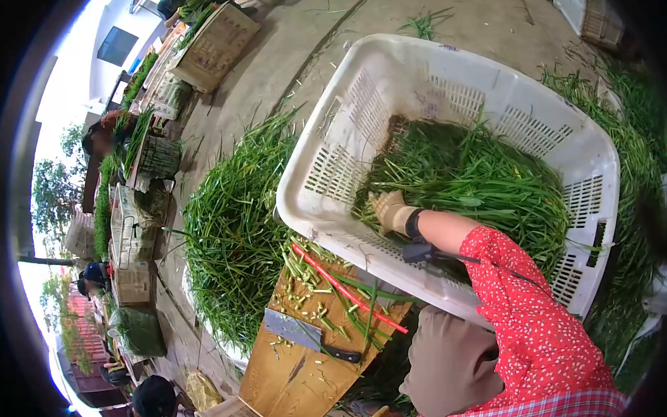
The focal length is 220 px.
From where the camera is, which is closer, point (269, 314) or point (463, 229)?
point (463, 229)

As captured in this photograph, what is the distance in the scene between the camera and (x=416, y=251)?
397mm

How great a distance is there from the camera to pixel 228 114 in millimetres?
1156

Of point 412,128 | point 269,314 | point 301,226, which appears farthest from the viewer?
point 412,128

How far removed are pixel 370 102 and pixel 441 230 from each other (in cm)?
39.4

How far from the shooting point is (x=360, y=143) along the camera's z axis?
1.968 feet

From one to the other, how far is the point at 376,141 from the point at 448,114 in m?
0.250

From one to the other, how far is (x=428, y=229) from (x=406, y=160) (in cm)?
32.7

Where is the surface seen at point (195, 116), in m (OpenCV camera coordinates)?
(-1.080, -0.719, 1.352)

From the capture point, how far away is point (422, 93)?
0.524 m

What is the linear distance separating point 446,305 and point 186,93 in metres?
2.222

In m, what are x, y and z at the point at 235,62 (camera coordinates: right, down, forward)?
(-0.765, -1.109, 1.281)

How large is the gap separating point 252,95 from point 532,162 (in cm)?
132.1

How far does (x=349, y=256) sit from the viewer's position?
34.7 cm

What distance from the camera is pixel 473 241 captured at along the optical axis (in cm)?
27.1

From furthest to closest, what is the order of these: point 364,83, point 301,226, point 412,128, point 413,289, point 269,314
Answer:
point 412,128 > point 269,314 > point 364,83 > point 301,226 > point 413,289

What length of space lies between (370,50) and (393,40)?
0.062 m

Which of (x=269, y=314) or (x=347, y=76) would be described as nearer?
(x=347, y=76)

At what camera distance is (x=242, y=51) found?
1.275m

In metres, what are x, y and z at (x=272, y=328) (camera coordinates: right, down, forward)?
(-0.173, 0.325, 0.525)

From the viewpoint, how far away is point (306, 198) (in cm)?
47.7

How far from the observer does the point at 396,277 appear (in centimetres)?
31.8

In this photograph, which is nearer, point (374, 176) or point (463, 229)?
point (463, 229)
